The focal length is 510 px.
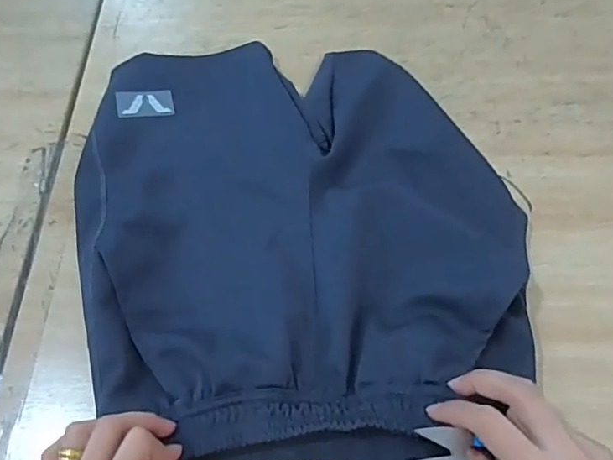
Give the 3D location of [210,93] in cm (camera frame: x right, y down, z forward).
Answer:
(-9.7, -13.7, 49.7)

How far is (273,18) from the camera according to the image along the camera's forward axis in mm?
561

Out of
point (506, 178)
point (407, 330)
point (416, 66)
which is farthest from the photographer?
point (416, 66)

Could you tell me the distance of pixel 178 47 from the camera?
1.779 ft

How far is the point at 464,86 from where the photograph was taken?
0.529m

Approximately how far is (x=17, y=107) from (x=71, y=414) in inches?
12.53

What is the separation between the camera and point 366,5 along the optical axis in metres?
0.568

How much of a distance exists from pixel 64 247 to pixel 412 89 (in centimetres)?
35.1

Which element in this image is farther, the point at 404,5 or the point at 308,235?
the point at 404,5

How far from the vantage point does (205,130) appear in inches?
18.83

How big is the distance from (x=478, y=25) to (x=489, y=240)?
0.960ft

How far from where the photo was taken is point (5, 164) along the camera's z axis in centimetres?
46.1

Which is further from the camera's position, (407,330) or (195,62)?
(195,62)

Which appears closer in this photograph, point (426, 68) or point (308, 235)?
point (308, 235)

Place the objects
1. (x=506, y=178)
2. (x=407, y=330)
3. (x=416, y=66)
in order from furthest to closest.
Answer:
(x=416, y=66) > (x=506, y=178) > (x=407, y=330)

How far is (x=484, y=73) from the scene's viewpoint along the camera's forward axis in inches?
21.20

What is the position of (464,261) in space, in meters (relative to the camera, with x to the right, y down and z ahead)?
(0.118, 0.023, 0.400)

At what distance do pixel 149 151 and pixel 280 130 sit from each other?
0.411 feet

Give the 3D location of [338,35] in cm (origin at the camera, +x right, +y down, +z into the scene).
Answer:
(3.2, -21.1, 54.9)

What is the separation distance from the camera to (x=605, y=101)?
0.527m

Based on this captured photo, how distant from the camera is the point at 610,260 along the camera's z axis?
1.455ft

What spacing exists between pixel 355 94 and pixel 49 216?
309 mm

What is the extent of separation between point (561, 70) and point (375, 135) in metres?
0.231
